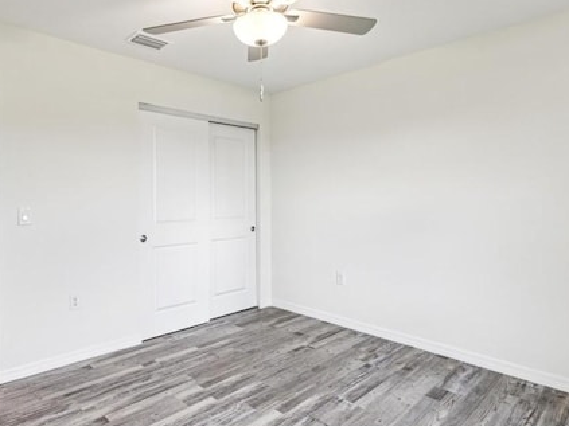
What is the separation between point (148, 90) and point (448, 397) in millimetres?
3228

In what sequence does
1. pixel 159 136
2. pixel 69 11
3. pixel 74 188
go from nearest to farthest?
pixel 69 11 → pixel 74 188 → pixel 159 136

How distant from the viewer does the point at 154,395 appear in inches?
93.6

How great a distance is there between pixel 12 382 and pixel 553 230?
12.3ft

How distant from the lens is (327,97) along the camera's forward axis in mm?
3800

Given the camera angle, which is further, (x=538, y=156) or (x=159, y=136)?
(x=159, y=136)

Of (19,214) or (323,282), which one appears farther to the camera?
(323,282)

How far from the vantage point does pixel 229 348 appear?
3.17 meters

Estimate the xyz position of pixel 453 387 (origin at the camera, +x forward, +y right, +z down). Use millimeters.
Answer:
(2649, 1106, 1155)

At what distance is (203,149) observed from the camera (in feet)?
12.3

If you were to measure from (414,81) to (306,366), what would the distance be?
2.43 m

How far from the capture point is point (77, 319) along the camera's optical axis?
2.81 metres

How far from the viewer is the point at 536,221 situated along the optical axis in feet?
8.86

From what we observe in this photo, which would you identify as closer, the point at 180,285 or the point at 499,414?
the point at 499,414

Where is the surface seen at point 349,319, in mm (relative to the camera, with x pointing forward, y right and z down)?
(3732, 600, 1016)

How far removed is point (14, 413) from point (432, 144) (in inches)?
134

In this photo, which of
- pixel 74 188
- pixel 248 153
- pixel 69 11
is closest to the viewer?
pixel 69 11

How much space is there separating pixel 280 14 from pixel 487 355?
8.99 feet

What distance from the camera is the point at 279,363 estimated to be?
292 cm

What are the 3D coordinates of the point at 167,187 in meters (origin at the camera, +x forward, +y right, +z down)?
(3.48, -1.11, -0.24)

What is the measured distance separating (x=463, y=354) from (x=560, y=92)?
1.95 metres

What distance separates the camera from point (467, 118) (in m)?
2.96

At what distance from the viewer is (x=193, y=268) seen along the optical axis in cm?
373
